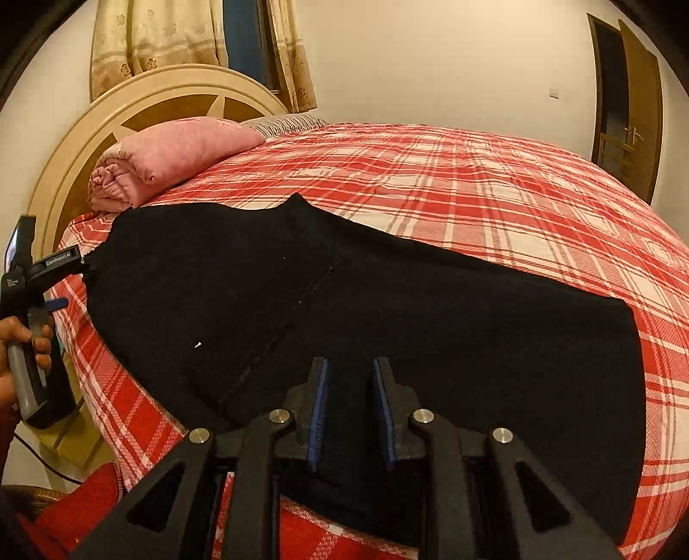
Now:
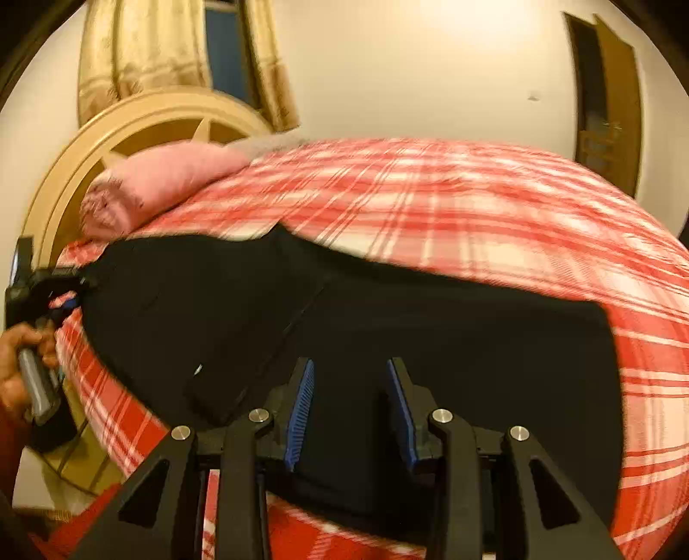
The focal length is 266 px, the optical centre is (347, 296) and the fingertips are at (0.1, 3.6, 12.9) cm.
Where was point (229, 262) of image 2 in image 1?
[240, 234]
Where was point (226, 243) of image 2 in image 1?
[239, 212]
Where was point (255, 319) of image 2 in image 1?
[265, 294]
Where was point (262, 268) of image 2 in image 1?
[276, 239]
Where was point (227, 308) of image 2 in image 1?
[235, 281]
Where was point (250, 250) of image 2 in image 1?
[263, 221]
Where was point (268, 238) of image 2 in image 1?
[282, 207]
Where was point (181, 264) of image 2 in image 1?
[189, 234]
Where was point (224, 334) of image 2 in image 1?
[229, 309]
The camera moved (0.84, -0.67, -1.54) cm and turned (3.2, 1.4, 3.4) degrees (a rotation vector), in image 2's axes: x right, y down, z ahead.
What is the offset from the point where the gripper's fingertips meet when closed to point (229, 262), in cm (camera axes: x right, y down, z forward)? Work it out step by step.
Match in image 1: (240, 234)
Lens distortion: small
Without the rotation = (240, 234) rotated by (-3.2, -1.4, -3.4) degrees = (231, 256)
Parallax in y = 256 − 262 = -6 px, too small to triangulate
Depth ≈ 24.8 cm
Right of the camera ≈ -11.9 cm
Down from the camera ≈ -3.5 cm
Offset = (right, down, depth) − fingertips = (-11.9, -3.5, 24.8) − (0.1, 3.6, 12.9) = (-12.0, -7.1, 11.9) cm
If I closed now, would that point be between the fingertips? no
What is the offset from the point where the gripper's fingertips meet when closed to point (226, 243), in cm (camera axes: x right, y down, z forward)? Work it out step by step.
Match in image 1: (239, 212)
Lens distortion: small
Without the rotation = (239, 212) rotated by (-3.2, -1.4, -3.4) degrees = (229, 234)
Parallax in y = 234 − 243 = -9 px, too small to triangulate
Depth ≈ 27.5 cm
Right of the camera ≈ -13.7 cm
Down from the camera ≈ -6.0 cm
Offset = (right, down, depth) − fingertips = (-13.7, -6.0, 27.5) − (0.1, 3.6, 12.9) = (-13.8, -9.6, 14.6) cm
If I closed now, would that point be between the fingertips? no
